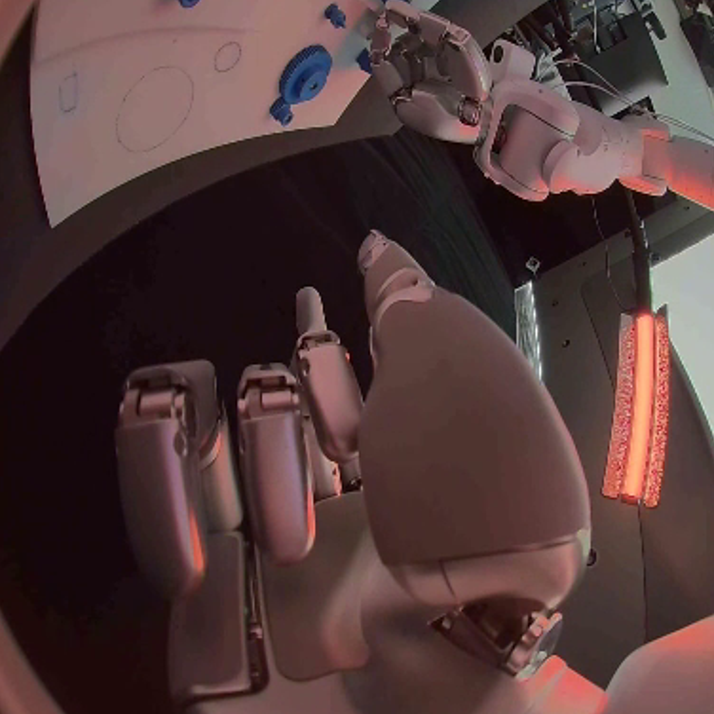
which farther point (249, 78) vs point (188, 101) - point (249, 78)
which farther point (249, 92) vs point (215, 90) - point (249, 92)
which farther point (244, 90) vs point (547, 215) - point (547, 215)
